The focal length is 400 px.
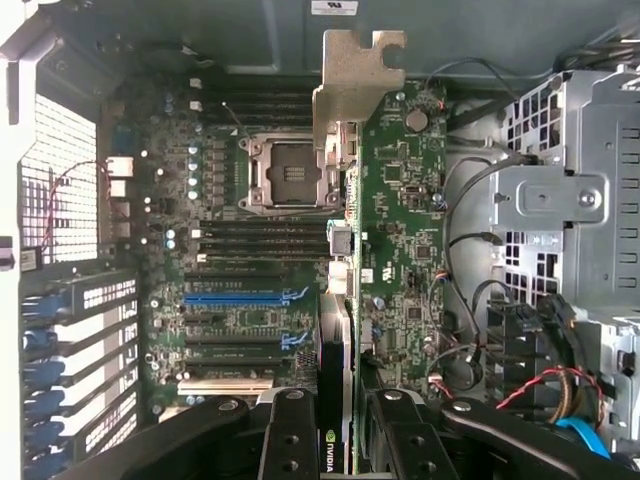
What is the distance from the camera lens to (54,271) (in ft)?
0.879

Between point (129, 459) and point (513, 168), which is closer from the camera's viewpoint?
point (129, 459)

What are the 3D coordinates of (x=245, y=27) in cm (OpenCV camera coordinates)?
(-5.3, -15.7, 28.3)

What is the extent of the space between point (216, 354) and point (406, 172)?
247mm

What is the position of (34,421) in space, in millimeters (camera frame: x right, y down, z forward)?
(-180, 112, 246)

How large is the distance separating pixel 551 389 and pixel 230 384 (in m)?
0.265

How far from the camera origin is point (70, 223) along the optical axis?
0.289 m

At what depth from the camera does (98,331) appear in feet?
0.958

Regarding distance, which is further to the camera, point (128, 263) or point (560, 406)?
point (128, 263)

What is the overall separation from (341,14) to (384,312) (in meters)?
0.249

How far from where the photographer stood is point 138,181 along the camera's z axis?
0.359 m

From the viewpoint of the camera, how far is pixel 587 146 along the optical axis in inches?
11.58

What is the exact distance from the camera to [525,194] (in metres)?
0.293

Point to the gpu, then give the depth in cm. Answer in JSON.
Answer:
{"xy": [338, 379], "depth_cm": 12.7}

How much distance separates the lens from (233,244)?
0.362 meters

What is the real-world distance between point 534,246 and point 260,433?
12.31 inches

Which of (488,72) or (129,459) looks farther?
(488,72)

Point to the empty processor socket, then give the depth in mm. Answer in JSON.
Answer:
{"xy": [284, 175], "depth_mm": 364}

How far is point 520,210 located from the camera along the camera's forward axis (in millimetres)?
293
